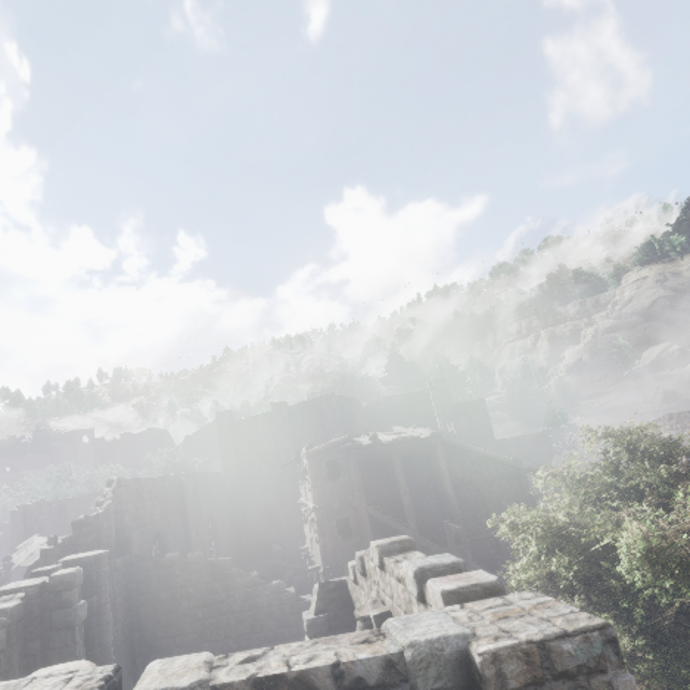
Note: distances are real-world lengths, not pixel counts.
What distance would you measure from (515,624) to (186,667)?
10.5 feet

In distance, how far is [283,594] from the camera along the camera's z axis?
21486mm

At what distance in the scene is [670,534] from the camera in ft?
25.5

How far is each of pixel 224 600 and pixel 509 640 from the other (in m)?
20.2

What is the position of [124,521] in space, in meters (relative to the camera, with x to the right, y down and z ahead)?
(-10.70, 8.69, 21.68)

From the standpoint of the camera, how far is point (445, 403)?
44.0 meters

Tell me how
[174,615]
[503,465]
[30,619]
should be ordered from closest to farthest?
[30,619], [174,615], [503,465]

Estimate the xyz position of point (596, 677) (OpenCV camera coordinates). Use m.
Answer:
(2.15, 2.93, 4.37)

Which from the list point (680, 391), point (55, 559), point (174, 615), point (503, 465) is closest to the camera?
point (55, 559)

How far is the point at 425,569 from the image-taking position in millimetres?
6790

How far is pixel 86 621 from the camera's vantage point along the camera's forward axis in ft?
50.9

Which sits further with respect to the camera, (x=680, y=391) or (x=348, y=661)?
(x=680, y=391)

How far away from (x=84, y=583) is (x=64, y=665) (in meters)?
13.5

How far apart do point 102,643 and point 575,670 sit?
1728 centimetres

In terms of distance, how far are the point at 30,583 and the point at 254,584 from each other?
10998mm

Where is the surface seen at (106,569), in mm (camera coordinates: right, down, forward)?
(-8903, 8509, 16645)

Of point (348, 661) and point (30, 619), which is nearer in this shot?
point (348, 661)

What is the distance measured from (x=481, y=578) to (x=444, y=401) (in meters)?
38.8

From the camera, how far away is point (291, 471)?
3845 centimetres

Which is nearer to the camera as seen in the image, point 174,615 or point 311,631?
point 311,631

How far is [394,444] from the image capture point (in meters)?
24.7

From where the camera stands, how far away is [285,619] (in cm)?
2125

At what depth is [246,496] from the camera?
38.5m
